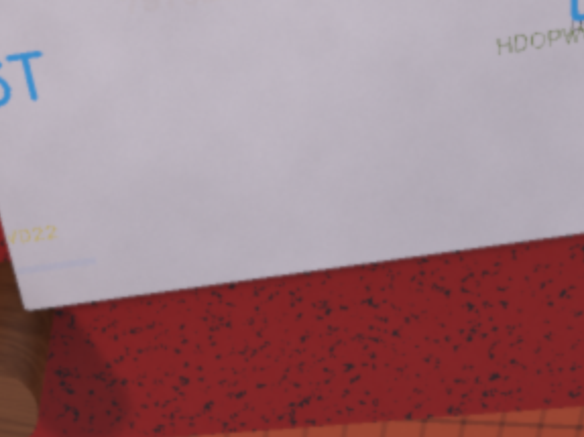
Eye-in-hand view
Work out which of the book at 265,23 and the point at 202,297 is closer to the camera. The book at 265,23
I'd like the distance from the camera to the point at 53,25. ~359 millimeters
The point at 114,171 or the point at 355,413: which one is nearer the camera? The point at 114,171
